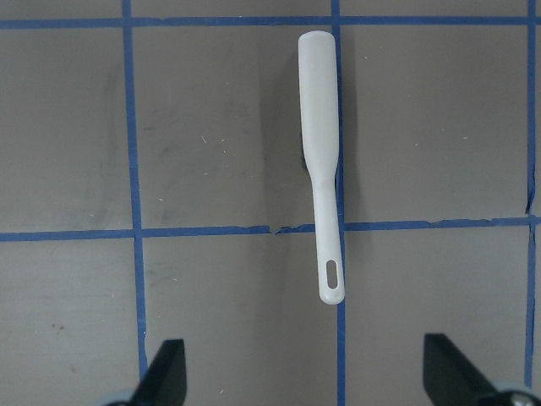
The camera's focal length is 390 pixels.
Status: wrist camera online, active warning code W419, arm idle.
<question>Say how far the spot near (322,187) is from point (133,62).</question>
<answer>About 25.4 cm</answer>
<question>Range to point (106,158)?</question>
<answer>About 44.7 cm</answer>
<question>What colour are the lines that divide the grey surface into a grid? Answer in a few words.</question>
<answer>Blue</answer>
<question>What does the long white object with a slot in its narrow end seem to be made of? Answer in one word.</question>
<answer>Plastic</answer>
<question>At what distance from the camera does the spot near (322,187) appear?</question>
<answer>About 40.3 cm</answer>
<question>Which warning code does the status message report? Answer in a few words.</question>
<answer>W419</answer>
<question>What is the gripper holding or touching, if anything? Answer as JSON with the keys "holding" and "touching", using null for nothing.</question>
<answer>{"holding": null, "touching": null}</answer>
